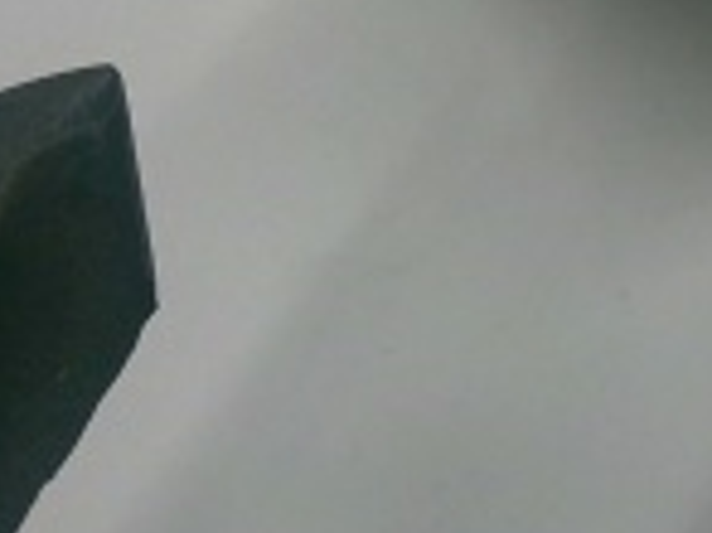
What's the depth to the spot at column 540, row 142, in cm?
19 cm
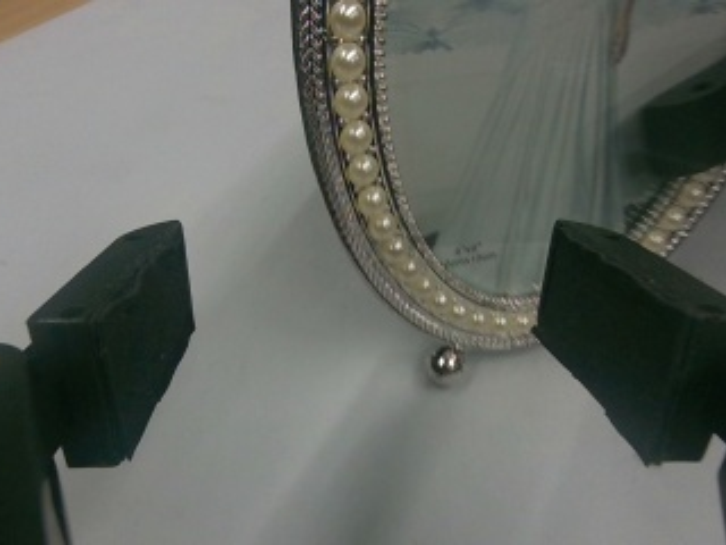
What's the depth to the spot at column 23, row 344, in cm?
16 cm
